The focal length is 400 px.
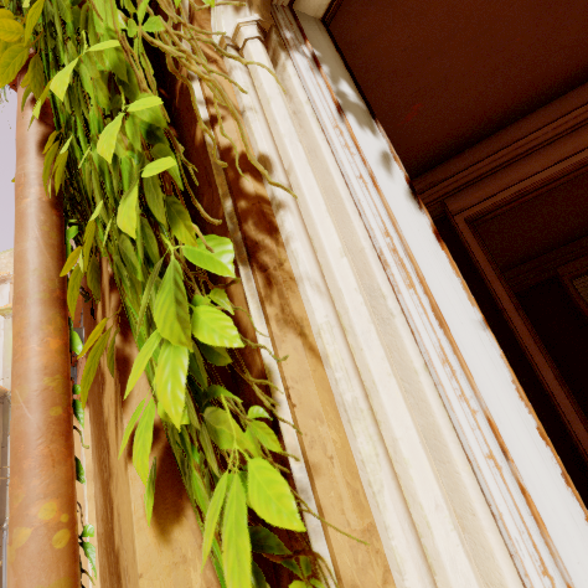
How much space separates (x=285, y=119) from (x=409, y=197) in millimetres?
495

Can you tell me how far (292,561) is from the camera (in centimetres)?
83

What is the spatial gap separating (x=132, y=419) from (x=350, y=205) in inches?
34.7

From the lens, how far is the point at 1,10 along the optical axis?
1.57 m

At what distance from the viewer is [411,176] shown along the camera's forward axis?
428cm

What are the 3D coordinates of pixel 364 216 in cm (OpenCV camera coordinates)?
(21, -23, 116)

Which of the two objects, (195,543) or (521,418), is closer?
(521,418)

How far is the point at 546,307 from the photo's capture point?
8690mm

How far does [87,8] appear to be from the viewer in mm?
1158

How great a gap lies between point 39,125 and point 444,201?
12.2ft

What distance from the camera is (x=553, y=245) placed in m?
8.37

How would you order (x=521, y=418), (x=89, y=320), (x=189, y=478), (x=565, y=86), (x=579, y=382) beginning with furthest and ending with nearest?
(x=579, y=382)
(x=565, y=86)
(x=89, y=320)
(x=189, y=478)
(x=521, y=418)

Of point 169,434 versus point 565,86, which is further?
point 565,86

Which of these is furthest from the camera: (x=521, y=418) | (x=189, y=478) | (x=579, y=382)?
(x=579, y=382)

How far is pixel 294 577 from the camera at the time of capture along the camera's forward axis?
110cm

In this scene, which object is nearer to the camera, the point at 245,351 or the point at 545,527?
the point at 545,527

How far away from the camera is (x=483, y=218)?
4.07 m

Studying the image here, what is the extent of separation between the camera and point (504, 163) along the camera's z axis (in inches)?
153

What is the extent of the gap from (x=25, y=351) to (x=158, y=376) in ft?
2.29

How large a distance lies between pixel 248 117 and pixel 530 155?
11.7 feet

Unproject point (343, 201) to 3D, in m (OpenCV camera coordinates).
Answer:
(0.16, -0.29, 1.22)

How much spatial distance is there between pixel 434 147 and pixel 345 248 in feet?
10.9

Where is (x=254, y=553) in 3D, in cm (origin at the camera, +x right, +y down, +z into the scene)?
(-11, 72, 119)
